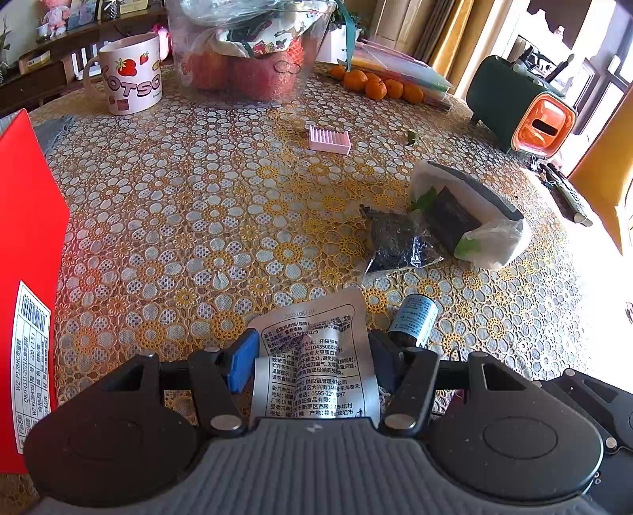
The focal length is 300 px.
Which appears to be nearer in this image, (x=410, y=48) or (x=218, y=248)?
(x=218, y=248)

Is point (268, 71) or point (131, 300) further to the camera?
point (268, 71)

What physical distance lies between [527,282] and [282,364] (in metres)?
0.257

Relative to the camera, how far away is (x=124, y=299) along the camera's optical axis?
16.4cm

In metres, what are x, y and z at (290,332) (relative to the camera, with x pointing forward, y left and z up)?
(0.134, 0.010, -0.032)

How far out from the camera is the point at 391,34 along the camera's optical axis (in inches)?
48.10

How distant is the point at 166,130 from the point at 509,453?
14.10 inches

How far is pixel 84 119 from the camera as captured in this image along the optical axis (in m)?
0.274

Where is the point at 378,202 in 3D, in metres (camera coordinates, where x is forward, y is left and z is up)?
(0.258, -0.058, 0.055)

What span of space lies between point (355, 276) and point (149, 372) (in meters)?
0.156

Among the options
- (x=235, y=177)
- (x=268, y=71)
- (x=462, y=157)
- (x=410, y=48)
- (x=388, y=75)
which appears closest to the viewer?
(x=235, y=177)

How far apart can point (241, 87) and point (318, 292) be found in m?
0.279

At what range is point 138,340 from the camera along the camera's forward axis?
0.500 ft

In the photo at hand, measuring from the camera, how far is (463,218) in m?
0.215

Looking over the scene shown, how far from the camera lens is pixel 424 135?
14.35 inches

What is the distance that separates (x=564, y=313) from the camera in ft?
0.747

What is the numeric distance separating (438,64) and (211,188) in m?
1.592

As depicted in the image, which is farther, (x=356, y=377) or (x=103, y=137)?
(x=103, y=137)

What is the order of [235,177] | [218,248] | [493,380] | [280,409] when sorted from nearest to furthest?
[493,380]
[280,409]
[218,248]
[235,177]

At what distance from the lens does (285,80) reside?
31.2 centimetres

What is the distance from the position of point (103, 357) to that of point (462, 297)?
0.844 ft

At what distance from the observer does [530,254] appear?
0.875ft

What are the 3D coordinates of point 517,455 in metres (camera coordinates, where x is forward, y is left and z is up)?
(0.040, -0.042, -0.039)
